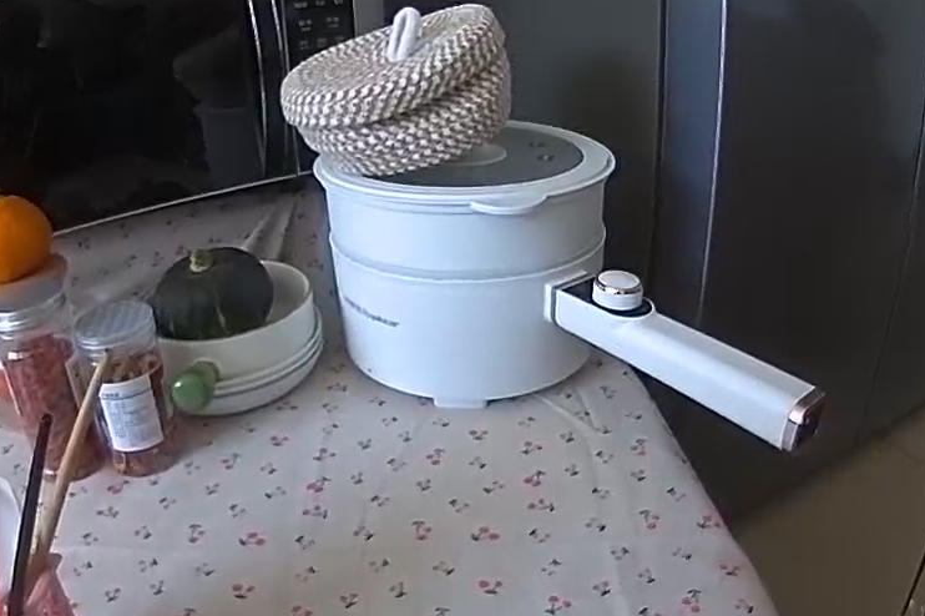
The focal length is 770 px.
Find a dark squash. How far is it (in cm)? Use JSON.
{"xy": [213, 294], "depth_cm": 63.1}
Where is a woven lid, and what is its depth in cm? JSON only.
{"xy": [398, 89], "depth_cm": 50.2}
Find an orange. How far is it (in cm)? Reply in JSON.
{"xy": [1, 241], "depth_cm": 56.5}
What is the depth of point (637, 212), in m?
0.722
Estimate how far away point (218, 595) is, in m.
0.484
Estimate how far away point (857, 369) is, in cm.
85.5
